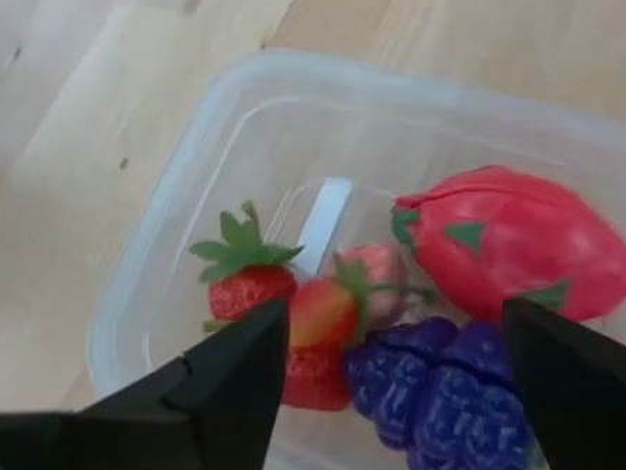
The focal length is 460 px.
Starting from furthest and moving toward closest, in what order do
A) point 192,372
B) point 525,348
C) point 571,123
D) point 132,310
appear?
1. point 132,310
2. point 571,123
3. point 525,348
4. point 192,372

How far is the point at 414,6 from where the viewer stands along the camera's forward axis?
206 millimetres

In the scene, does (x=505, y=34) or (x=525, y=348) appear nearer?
(x=525, y=348)

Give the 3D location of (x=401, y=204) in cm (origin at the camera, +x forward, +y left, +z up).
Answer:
(15.0, -3.0, 1.0)

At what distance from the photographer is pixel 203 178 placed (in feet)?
0.675

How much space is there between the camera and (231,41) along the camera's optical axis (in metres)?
0.226

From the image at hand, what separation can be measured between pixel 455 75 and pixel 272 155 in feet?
0.282

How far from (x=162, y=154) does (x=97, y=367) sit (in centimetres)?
9.6

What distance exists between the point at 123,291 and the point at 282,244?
0.071 m

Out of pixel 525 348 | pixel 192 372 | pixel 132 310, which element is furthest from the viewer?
pixel 132 310

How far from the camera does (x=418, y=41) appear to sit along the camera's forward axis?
200 millimetres

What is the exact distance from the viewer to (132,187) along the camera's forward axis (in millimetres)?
214

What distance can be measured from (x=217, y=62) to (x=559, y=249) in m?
0.177

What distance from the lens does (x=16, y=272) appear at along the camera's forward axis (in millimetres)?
216

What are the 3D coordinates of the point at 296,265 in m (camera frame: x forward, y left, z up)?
(0.181, 0.006, -0.012)

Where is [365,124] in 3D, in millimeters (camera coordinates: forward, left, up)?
(194, -23, 47)

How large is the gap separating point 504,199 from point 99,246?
0.560 ft

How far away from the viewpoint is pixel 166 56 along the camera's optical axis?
232 millimetres

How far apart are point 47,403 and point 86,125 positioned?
0.416 ft

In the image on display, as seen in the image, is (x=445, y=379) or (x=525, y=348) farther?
(x=445, y=379)

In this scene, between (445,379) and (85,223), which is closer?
(445,379)

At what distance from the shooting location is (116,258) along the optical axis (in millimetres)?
205

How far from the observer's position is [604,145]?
0.166 m
